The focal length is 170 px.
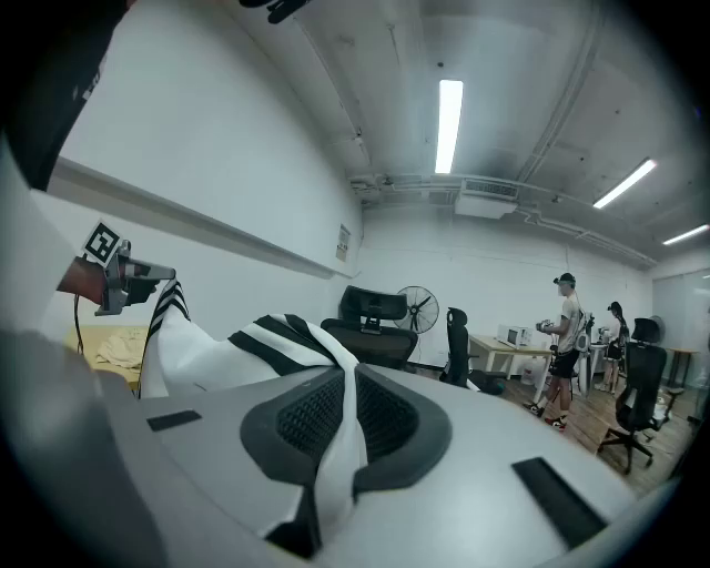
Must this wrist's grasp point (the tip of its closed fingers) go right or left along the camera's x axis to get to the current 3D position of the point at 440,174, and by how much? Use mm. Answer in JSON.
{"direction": "right", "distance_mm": 1248}

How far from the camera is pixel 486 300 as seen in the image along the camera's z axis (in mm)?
2528

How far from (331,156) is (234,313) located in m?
2.29

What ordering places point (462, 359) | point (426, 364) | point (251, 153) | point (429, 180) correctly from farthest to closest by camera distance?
1. point (426, 364)
2. point (429, 180)
3. point (462, 359)
4. point (251, 153)

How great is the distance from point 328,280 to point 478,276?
2.63 metres

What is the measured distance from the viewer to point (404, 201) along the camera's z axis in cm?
307.9

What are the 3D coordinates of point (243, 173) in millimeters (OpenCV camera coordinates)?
(-835, -821, 983)

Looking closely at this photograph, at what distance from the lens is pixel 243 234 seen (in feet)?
3.80

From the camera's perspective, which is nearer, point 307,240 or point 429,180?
point 307,240

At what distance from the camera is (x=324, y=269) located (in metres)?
2.52

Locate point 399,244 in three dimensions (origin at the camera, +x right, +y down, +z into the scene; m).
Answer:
(0.850, -0.746, 3.113)

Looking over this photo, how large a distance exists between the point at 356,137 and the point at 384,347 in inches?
85.59

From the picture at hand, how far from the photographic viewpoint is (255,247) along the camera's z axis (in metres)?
1.38

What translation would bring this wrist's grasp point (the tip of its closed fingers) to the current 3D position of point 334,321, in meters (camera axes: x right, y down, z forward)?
(-0.103, 0.145, 0.757)

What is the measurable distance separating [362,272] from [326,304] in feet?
3.35

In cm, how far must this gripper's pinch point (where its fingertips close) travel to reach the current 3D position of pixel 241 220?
136.8

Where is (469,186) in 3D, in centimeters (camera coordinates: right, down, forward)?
(169.5, -143.5, 200.7)

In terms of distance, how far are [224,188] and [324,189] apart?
1.36 meters

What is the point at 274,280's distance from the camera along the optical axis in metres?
1.64

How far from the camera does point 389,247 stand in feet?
10.39

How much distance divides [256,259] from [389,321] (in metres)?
2.38

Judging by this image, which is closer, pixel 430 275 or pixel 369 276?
pixel 430 275

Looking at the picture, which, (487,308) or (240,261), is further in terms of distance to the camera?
(487,308)

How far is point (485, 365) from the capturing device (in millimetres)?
2320

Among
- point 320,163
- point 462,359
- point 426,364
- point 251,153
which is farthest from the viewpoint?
point 426,364

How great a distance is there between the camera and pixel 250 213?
112.0 centimetres

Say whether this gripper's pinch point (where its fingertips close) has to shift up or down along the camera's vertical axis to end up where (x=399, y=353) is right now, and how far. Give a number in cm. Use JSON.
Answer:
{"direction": "down", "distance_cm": 32.6}
